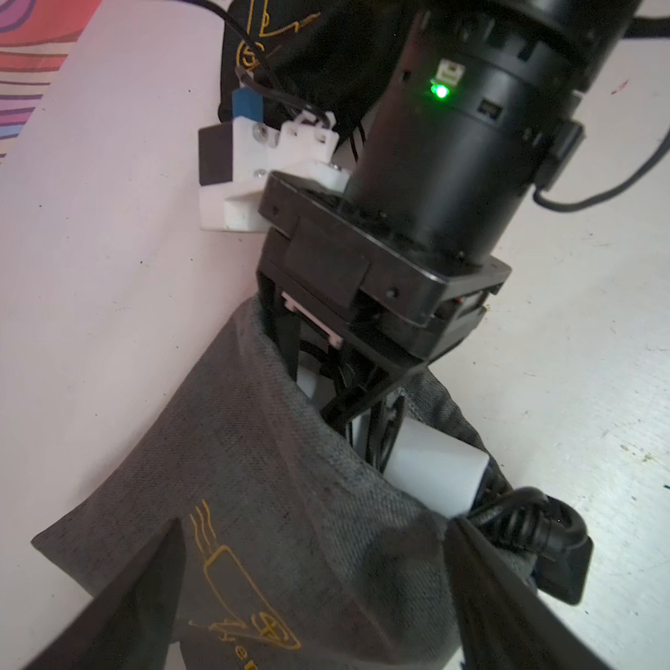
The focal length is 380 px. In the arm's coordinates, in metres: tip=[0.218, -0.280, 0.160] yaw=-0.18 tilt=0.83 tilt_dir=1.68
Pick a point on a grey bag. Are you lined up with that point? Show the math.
Grey bag: at (316, 580)
Where the gripper would land if lowered straight down: (337, 525)
Error right in the image: about -0.016 m
Error up in the image: about -0.023 m
Image right, in the arm's axes = (cos(yaw), sin(yaw)) = (cos(-0.18), sin(-0.18)) = (0.984, -0.179)
Image up, in the arm's axes = (-sin(yaw), cos(yaw)) = (0.179, 0.984)
Move = error right * image right + error up * image up = -0.016 * (0.984, -0.179) + (-0.023) * (0.179, 0.984) = (-0.020, -0.020) m
Goal = tip + move = (0.218, -0.280) + (-0.020, -0.020) = (0.198, -0.300) m
Distance to move = sqrt((-0.020)^2 + (-0.020)^2) = 0.028 m
Lined up (within 0.02 m)? 0.028 >= 0.02, so no
